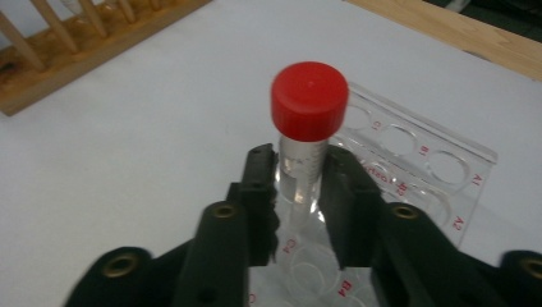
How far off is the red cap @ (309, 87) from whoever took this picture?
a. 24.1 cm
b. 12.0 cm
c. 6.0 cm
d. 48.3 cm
c

